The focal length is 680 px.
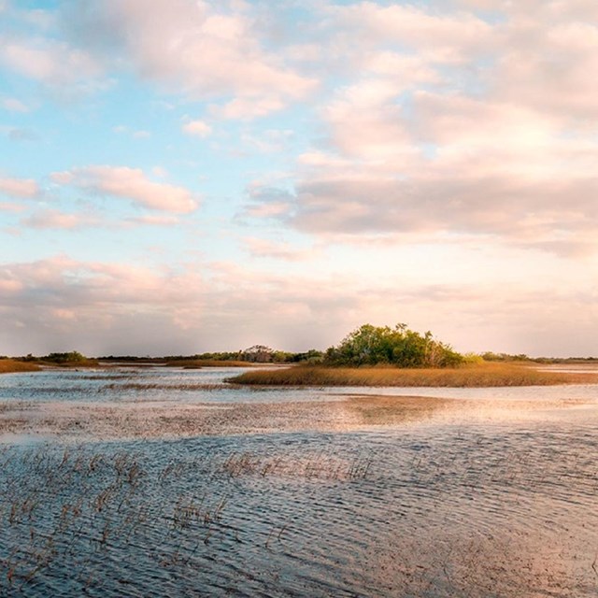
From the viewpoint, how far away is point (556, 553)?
13609 mm

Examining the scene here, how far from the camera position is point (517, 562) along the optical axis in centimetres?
1307

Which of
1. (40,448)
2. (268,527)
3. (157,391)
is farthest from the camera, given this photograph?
(157,391)

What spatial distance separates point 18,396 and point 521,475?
157 ft

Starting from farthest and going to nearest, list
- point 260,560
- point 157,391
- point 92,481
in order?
point 157,391
point 92,481
point 260,560

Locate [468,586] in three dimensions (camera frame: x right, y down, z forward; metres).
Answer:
(2.95, 5.01, 11.79)

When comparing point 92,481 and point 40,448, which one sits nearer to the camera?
point 92,481

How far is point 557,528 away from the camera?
50.7 ft

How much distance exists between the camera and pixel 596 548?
13906 millimetres

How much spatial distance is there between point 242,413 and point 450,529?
28.9 meters

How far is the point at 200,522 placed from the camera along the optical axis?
16250 millimetres

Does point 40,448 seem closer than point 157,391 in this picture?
Yes

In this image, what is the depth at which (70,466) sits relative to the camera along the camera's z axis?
23641 millimetres

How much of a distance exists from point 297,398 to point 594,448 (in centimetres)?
3159

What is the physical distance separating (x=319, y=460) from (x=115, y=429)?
1390 centimetres

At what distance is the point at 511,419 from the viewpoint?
38.4 m

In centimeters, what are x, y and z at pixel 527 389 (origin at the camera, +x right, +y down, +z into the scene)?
(2254, 890, 6675)

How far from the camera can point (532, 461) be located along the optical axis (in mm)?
24344

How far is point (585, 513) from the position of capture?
55.1 ft

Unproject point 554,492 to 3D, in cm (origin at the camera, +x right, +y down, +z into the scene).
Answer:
(726, 551, 1922)

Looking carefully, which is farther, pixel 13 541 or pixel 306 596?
pixel 13 541

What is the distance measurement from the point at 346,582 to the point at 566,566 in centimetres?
428

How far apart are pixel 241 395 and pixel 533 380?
34286 millimetres
